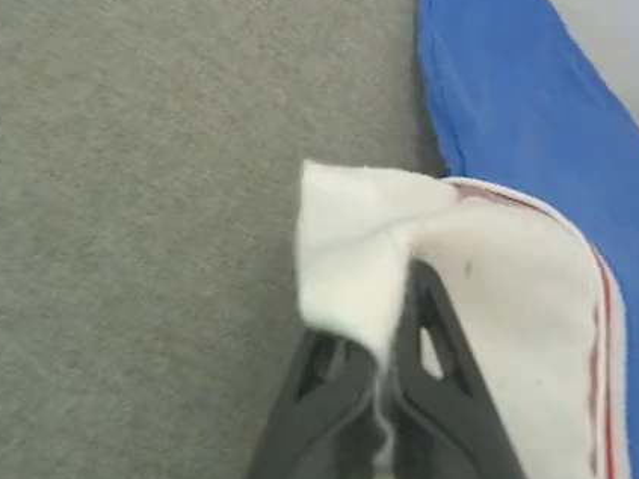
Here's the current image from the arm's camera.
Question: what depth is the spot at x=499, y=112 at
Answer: roughly 30.6 cm

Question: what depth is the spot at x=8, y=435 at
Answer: roughly 18.3 cm

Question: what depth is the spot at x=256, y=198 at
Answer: roughly 24.2 cm

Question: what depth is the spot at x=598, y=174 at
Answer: roughly 31.9 cm

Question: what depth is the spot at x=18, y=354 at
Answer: roughly 18.9 cm

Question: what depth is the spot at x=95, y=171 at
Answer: roughly 21.6 cm

